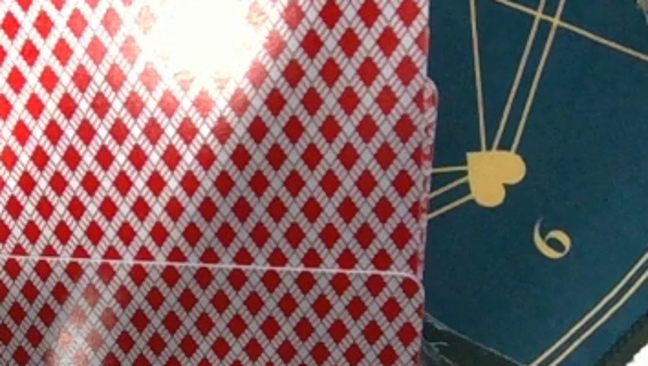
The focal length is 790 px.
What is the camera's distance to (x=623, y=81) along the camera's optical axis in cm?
33.6

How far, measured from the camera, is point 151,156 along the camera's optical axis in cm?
9.0

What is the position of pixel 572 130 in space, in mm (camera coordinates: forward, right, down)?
(333, 94, -20)

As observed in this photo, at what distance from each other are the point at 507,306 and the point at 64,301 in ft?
0.843

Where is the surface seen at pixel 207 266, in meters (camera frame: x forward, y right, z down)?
(0.093, -0.014, 0.010)

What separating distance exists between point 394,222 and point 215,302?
2.3cm

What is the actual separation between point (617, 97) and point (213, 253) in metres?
0.276

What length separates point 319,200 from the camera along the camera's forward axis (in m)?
0.092

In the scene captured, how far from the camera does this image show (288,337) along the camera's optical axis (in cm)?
9.6

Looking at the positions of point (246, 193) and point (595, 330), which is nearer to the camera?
point (246, 193)

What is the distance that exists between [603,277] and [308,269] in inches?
10.32

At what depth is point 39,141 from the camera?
0.089 metres

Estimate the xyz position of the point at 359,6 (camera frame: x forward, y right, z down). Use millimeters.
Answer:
(86, 3, -19)

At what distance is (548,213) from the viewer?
0.330m

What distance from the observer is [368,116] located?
89 millimetres

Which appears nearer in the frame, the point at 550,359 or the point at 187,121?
the point at 187,121

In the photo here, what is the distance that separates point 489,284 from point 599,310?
0.043 m

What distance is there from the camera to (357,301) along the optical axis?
0.095 metres

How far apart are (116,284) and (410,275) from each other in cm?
3.5

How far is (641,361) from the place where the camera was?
1.104 feet
